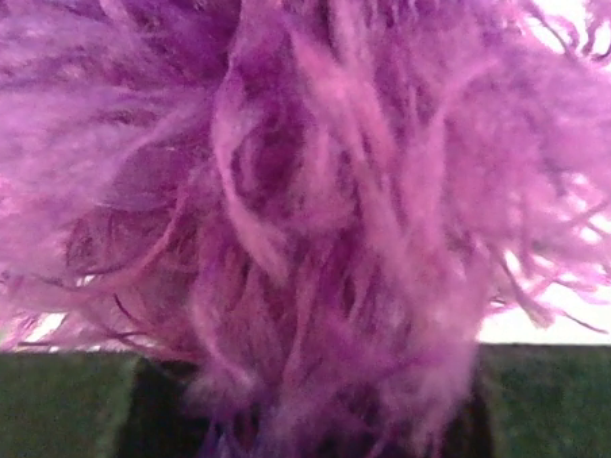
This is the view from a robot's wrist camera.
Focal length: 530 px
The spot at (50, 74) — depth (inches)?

2.7 inches, roughly.

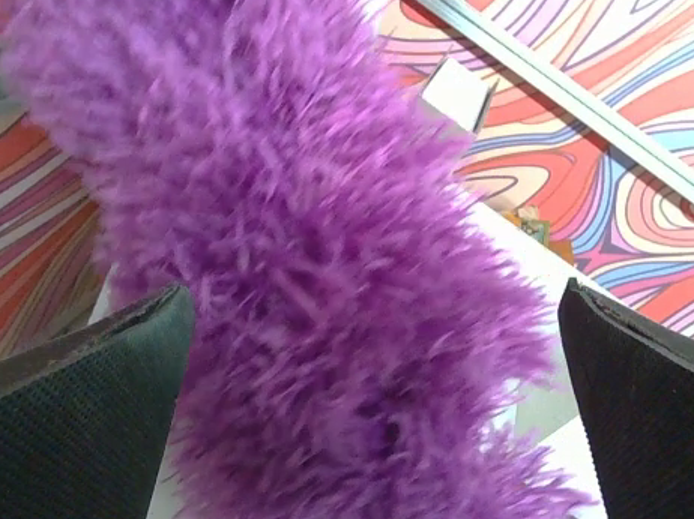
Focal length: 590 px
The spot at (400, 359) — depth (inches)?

6.9 inches, roughly.

